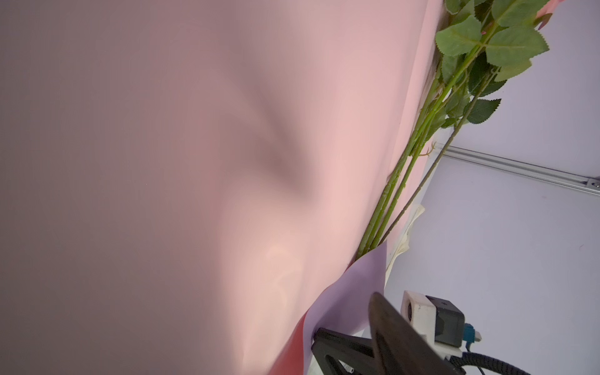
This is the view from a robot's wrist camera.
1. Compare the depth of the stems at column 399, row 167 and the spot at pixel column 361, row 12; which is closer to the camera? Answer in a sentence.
When the stems at column 399, row 167 and the spot at pixel column 361, row 12 are compared by distance to the camera, the closer is the spot at pixel column 361, row 12.
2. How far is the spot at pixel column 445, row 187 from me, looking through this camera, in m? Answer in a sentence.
From the viewpoint of this photo, the spot at pixel column 445, row 187 is 0.747 m away.
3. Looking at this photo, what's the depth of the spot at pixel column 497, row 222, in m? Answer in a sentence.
In camera coordinates, the spot at pixel column 497, row 222 has a depth of 0.663 m.
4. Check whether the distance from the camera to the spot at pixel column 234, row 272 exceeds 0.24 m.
no
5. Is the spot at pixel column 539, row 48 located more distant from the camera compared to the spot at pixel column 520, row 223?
no
